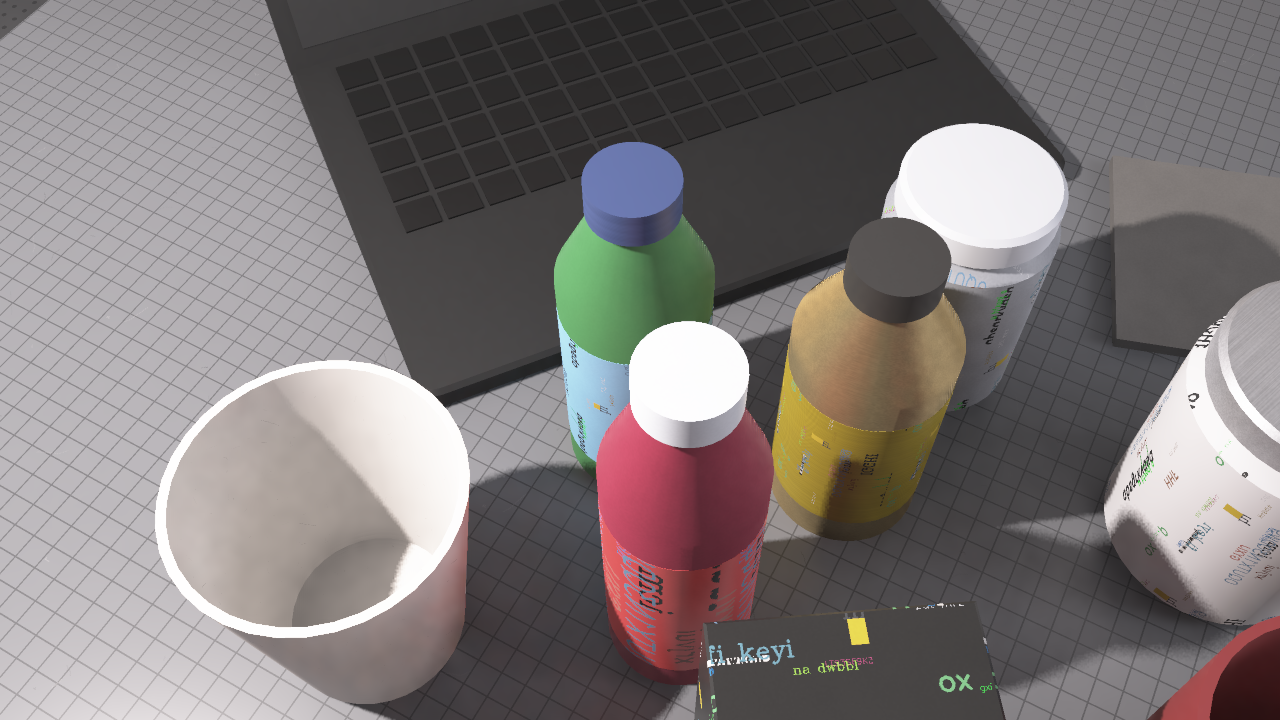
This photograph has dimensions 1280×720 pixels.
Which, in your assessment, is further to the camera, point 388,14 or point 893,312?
point 388,14

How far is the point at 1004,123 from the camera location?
556 mm

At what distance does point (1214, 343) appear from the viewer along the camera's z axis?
1.231 feet

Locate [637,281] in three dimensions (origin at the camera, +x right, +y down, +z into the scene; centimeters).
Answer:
(-0.1, -2.4, 37.1)

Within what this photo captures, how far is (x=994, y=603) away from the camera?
0.440 m

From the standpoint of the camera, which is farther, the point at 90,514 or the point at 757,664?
the point at 90,514

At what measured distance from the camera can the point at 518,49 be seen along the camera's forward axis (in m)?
0.585

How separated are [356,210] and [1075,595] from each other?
1.084ft

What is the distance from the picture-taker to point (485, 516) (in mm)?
461

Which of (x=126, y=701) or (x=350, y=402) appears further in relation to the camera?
(x=126, y=701)

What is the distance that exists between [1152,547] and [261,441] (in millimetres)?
302

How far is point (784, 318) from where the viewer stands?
0.511 m

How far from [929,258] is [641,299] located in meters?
0.087

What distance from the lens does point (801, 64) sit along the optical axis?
57.8cm

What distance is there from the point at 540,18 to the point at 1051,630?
1.201 ft

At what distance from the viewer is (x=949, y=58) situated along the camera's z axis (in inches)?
22.86

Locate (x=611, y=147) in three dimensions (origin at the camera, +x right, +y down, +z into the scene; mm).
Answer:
(-9, -64, 366)
